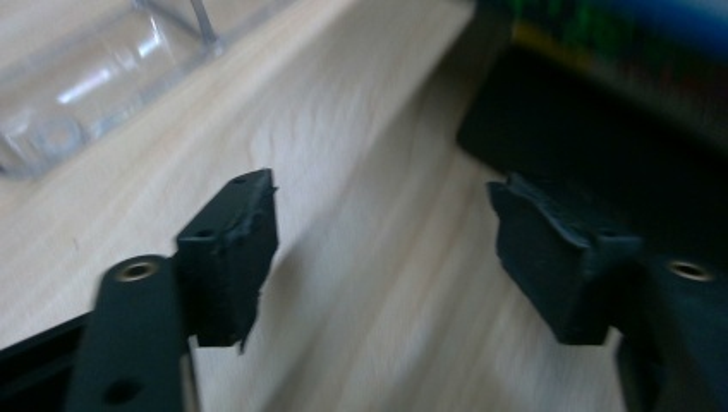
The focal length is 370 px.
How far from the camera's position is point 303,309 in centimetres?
10.1

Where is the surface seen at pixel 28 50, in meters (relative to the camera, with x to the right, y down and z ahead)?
(-0.128, -0.059, 0.141)

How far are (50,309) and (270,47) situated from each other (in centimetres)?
11.4

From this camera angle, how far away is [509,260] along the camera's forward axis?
0.101 metres

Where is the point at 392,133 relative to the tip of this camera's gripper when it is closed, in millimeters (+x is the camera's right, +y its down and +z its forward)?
(0, -28, 20)

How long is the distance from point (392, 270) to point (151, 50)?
126 mm

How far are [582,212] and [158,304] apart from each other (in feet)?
0.263

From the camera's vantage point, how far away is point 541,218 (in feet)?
0.253

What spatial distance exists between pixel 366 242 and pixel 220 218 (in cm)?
4.9

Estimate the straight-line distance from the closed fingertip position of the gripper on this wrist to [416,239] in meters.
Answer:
0.010

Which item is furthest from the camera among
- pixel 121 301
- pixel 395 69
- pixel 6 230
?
pixel 395 69

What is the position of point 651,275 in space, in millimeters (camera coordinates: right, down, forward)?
(49, 12, 63)

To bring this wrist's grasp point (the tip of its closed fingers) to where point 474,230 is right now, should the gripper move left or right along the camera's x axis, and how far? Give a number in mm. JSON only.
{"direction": "right", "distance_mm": 24}

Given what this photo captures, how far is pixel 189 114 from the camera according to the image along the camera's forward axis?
0.430ft

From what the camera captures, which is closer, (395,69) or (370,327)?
(370,327)

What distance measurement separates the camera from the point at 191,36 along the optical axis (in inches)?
5.86

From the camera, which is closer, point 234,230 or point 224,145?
point 234,230

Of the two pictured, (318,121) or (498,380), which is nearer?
(498,380)

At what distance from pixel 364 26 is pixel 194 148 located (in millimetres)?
87

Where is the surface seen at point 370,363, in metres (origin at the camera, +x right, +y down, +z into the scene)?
(0.002, 0.040, 0.096)

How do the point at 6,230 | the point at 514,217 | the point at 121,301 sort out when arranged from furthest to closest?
the point at 6,230
the point at 514,217
the point at 121,301

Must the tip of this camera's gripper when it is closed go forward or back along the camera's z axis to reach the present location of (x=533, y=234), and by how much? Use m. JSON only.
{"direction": "back", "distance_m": 0.032}

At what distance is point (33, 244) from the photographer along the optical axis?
106mm

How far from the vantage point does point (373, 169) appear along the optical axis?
12.4cm

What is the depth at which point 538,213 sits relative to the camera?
0.256 feet

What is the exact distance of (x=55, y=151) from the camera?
0.121 meters

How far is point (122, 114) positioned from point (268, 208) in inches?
3.23
